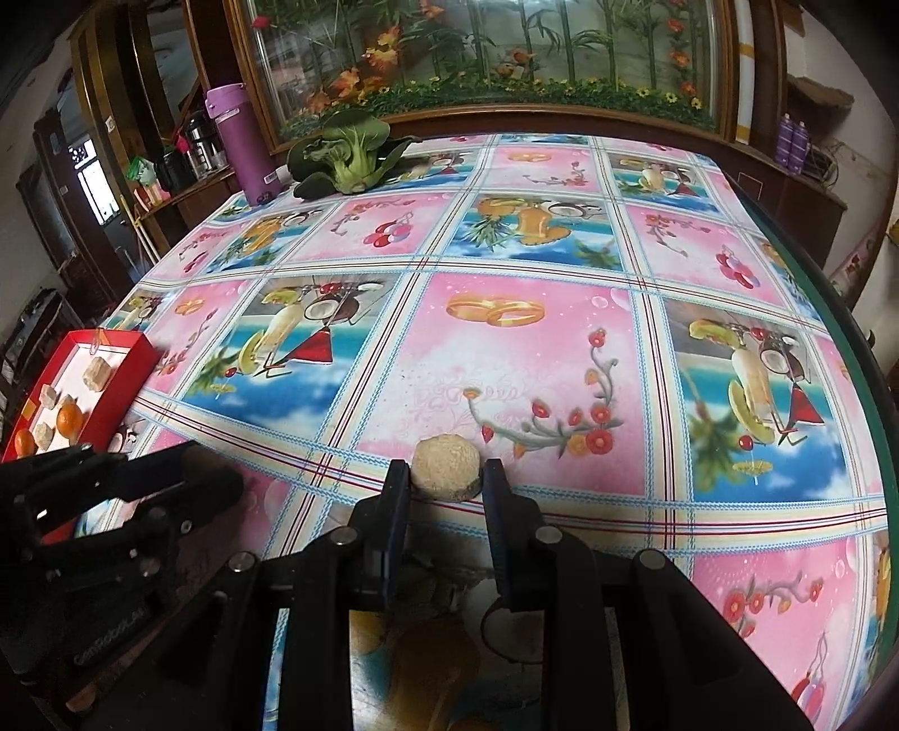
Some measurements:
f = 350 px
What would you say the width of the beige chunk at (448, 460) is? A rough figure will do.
23 mm.
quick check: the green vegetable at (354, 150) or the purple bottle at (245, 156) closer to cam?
The green vegetable.
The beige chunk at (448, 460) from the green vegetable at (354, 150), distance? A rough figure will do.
355 mm.
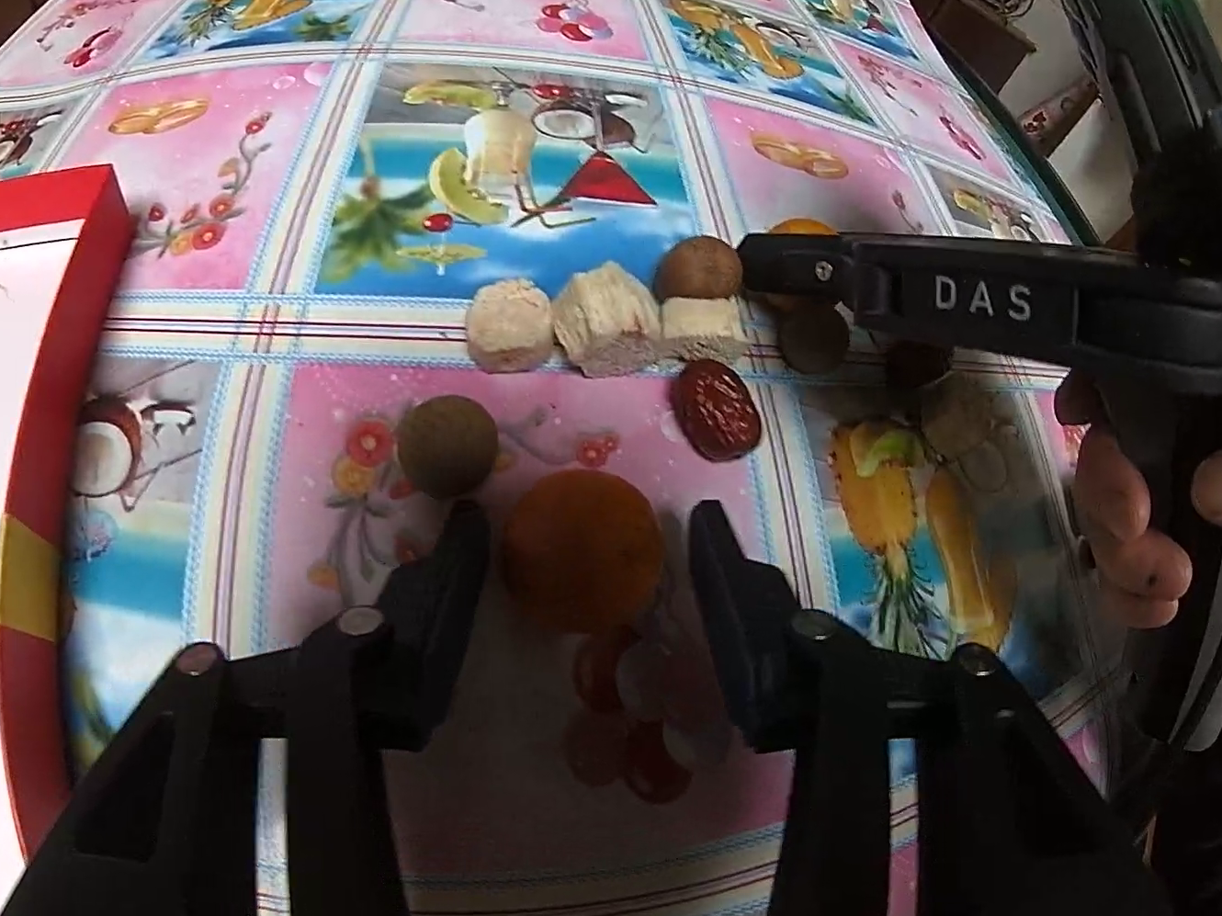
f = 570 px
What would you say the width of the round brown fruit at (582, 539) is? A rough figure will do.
31 mm.
